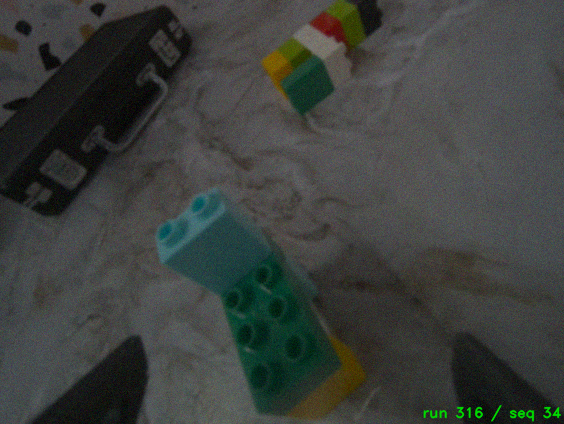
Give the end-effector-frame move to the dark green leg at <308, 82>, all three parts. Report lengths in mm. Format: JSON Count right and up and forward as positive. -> {"right_mm": 4, "up_mm": 33, "forward_mm": 210}
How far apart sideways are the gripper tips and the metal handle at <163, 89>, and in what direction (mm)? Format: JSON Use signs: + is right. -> {"right_mm": -186}
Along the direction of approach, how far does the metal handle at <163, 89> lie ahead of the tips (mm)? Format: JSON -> {"value_mm": 357}
